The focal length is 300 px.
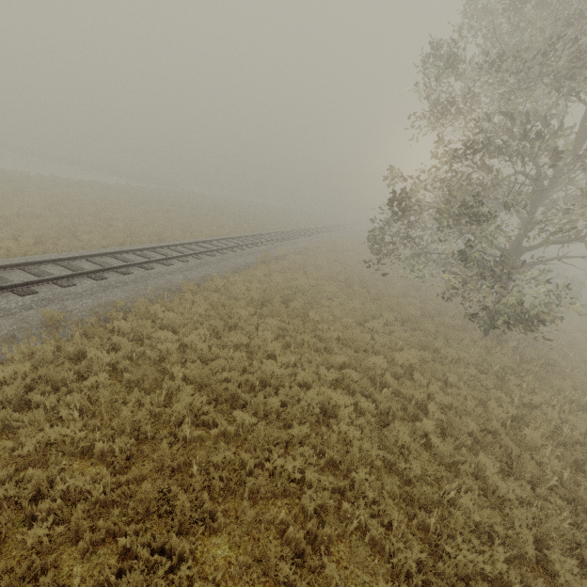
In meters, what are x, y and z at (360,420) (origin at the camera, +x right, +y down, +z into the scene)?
(1.54, 2.90, 6.86)

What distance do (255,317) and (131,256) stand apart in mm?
6699

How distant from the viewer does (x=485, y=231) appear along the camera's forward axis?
9383 mm

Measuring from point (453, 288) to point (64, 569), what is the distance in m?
13.2

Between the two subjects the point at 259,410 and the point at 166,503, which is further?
the point at 259,410

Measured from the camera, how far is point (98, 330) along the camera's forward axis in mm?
7641

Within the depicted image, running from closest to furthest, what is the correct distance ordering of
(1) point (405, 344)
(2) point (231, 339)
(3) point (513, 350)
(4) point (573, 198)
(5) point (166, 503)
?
(5) point (166, 503) → (2) point (231, 339) → (1) point (405, 344) → (3) point (513, 350) → (4) point (573, 198)

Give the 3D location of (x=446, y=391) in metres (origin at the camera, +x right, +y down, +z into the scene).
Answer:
(4.70, 3.02, 9.22)

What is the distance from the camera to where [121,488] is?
4.53 metres

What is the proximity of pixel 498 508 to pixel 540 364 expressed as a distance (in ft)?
29.2

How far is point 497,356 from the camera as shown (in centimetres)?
1163

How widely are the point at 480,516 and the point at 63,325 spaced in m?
10.2

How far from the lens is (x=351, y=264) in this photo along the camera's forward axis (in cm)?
2317

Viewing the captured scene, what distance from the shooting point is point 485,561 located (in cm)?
469

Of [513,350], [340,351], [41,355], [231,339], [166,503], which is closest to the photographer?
[166,503]

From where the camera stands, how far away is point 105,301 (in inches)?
370

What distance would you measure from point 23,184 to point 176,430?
95.5 ft

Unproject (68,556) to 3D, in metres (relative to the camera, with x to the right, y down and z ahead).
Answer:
(-2.94, 3.43, 3.95)

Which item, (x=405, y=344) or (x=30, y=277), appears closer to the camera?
(x=30, y=277)

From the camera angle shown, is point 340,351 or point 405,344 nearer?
point 340,351
